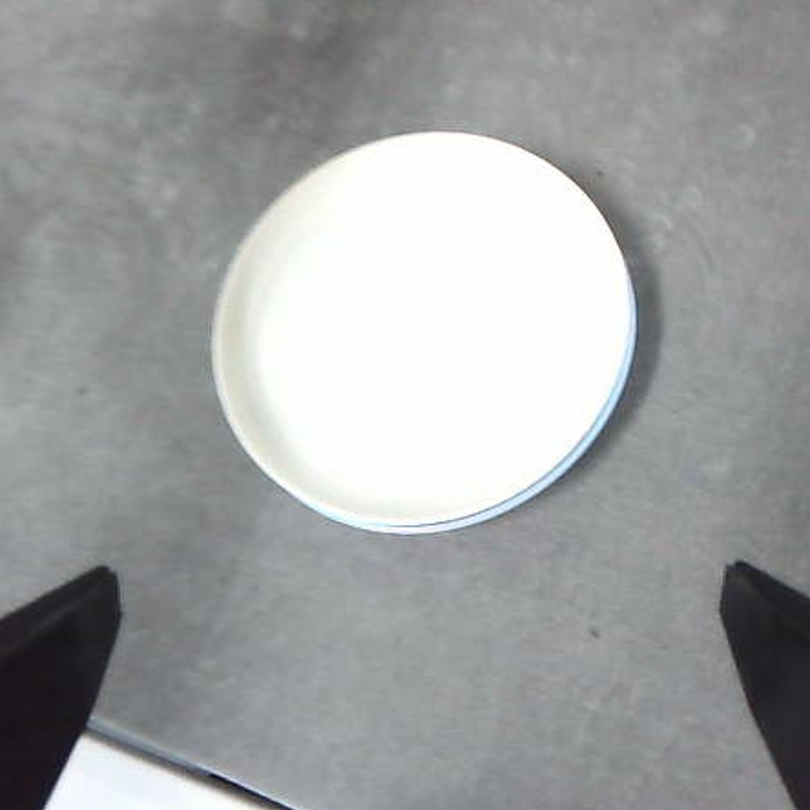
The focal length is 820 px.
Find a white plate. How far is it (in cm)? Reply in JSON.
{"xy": [424, 336], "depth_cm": 42.3}
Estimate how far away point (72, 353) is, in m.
0.480
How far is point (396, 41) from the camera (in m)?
0.507
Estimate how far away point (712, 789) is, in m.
0.317
